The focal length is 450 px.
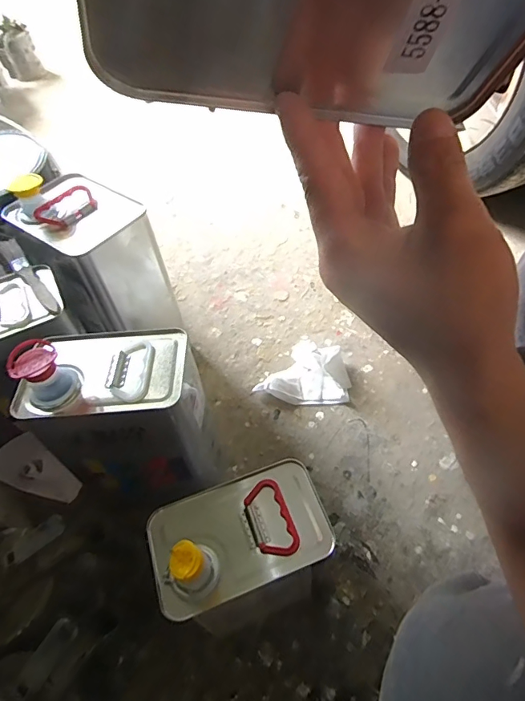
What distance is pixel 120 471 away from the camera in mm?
547

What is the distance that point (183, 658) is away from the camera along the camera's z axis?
0.536 metres

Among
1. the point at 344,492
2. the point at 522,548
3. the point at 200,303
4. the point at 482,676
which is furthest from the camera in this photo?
the point at 200,303

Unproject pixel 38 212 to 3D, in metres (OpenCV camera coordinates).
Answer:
(-0.281, -0.176, 0.581)

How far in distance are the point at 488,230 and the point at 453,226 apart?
15 mm

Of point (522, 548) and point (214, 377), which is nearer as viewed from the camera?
point (522, 548)

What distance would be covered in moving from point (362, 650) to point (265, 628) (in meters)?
0.115

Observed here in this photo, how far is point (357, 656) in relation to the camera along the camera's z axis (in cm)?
51.2

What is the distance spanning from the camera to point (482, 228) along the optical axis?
16.5 centimetres

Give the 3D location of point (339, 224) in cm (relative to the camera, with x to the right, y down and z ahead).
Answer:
(3.3, -5.3, 18.4)

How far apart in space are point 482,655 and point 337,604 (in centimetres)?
34.7

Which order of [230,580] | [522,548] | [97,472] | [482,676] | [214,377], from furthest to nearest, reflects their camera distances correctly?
[214,377], [97,472], [230,580], [482,676], [522,548]

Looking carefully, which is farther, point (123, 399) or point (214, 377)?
point (214, 377)

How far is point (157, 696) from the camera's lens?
51.4 cm

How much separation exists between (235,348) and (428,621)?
592 mm

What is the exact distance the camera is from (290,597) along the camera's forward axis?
0.537 meters

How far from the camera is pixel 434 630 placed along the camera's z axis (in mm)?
250

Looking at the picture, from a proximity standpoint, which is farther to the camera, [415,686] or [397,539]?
[397,539]

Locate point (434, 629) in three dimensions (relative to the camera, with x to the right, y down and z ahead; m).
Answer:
(0.099, 0.159, 0.251)

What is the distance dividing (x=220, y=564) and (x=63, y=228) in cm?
44.4

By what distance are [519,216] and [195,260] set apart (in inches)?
27.12

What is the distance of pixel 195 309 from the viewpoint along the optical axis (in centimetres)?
87.1

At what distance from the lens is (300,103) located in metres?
0.193
